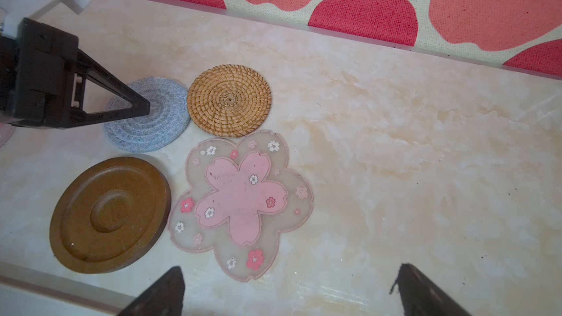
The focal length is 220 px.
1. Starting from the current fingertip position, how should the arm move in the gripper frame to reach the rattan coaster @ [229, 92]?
left 0.082 metres, up 0.025 metres, forward 0.238 metres
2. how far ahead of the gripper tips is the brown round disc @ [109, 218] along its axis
about 0.113 metres
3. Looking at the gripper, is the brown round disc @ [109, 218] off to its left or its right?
left
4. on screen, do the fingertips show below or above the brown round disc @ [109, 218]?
below
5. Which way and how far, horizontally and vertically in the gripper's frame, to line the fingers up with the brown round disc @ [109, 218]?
left 0.189 metres, down 0.071 metres
